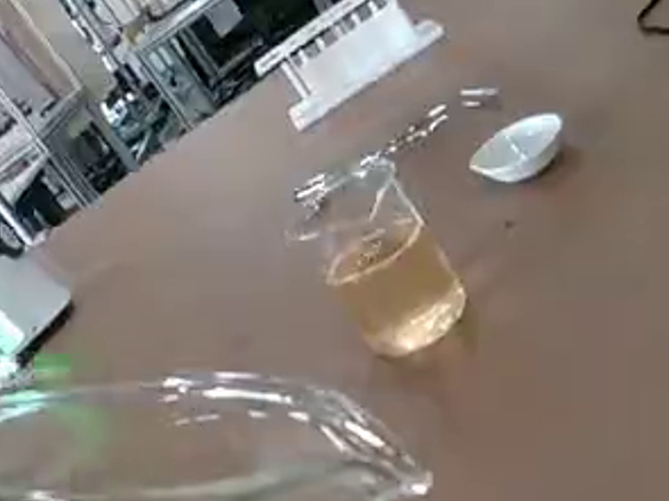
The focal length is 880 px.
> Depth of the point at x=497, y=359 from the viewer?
Looks like 49.0 cm.
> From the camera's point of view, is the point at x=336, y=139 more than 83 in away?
No
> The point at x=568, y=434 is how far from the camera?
Close to 41.0 cm.
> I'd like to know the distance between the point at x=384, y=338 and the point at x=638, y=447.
19.1 cm
